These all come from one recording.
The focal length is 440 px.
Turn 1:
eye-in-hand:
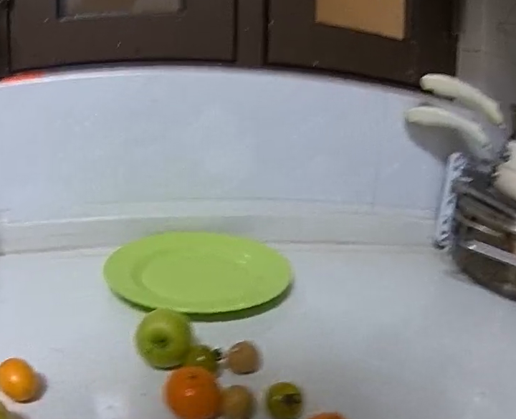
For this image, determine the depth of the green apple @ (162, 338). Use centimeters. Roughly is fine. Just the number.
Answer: 34
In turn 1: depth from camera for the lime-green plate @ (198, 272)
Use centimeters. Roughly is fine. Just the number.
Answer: 54
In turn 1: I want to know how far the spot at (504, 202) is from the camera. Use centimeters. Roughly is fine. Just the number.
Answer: 57
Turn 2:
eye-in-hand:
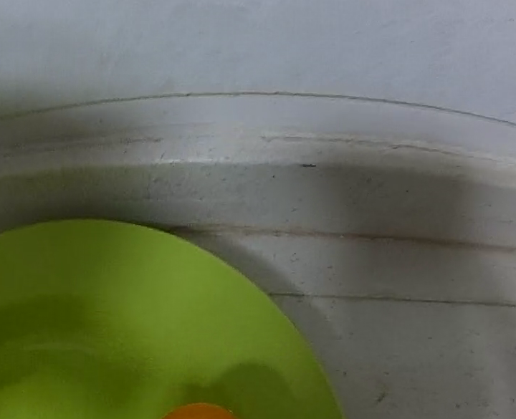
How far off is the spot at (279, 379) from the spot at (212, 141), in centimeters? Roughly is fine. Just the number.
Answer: 9
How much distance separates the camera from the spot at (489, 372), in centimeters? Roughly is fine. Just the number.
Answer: 16
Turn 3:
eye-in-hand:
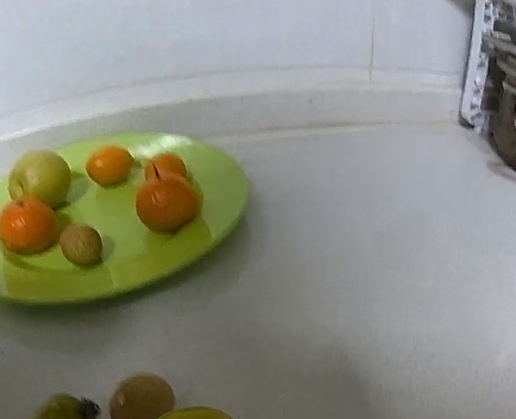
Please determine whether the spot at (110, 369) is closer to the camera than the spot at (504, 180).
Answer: Yes.
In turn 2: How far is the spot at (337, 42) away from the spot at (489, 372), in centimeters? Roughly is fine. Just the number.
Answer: 14
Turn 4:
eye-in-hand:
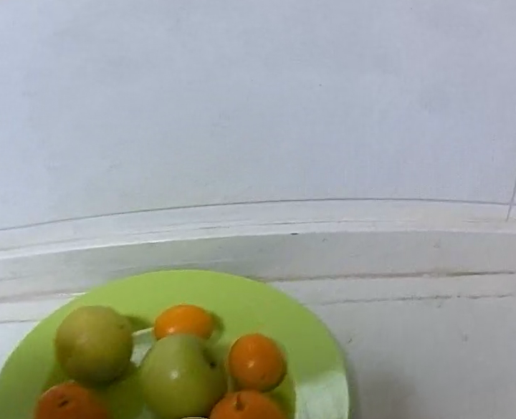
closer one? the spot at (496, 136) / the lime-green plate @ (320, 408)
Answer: lime-green plate @ (320, 408)
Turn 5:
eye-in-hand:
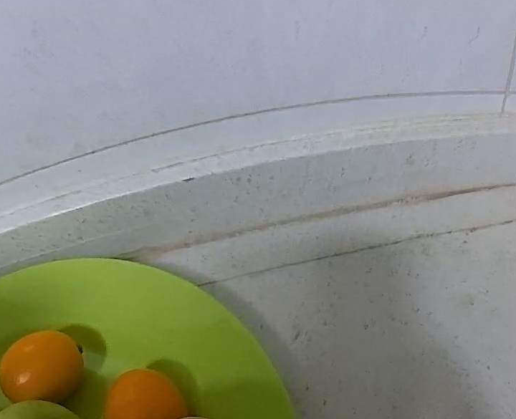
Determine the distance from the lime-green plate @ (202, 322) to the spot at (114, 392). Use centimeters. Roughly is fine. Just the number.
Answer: 5
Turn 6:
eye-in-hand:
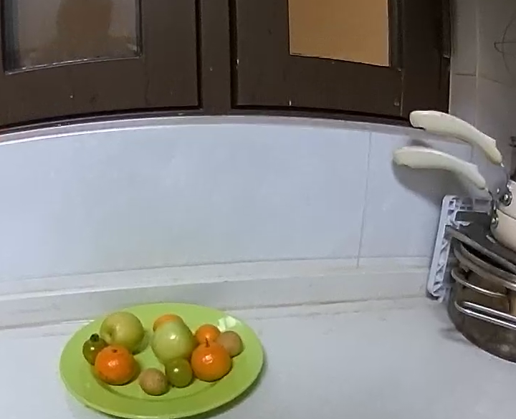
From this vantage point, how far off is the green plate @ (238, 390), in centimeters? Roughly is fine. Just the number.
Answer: 39
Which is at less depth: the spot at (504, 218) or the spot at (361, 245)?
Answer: spot at (504, 218)
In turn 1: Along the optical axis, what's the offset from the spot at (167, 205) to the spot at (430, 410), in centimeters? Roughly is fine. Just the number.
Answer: -30
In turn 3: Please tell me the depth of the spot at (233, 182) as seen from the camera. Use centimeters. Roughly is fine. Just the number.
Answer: 32
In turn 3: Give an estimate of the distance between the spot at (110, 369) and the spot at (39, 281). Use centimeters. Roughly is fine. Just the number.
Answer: 8
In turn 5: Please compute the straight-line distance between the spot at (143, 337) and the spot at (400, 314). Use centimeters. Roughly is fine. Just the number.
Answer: 12
